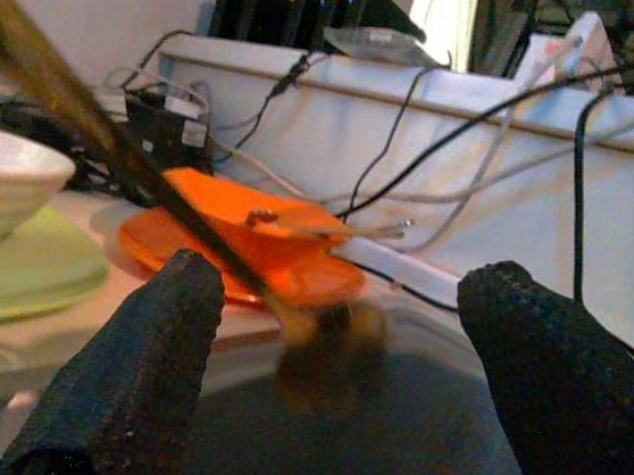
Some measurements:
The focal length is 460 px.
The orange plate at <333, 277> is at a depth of 40.6 centimeters.
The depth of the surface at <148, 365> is 6.4 centimeters.
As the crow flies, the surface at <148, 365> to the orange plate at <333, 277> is 34.4 centimeters.
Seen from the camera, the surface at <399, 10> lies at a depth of 65.7 centimeters.
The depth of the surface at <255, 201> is 47.6 centimeters.
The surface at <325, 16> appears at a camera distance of 66.5 centimeters.
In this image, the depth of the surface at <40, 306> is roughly 22.7 centimeters.
